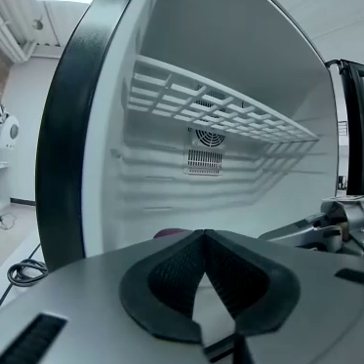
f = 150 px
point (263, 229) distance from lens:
36.5 cm
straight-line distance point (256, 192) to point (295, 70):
32.6 cm
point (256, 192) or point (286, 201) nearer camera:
Point (286, 201)
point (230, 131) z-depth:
27.3 cm
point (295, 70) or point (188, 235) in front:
Point (188, 235)
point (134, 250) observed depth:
8.6 cm
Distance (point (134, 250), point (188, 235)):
3.9 cm
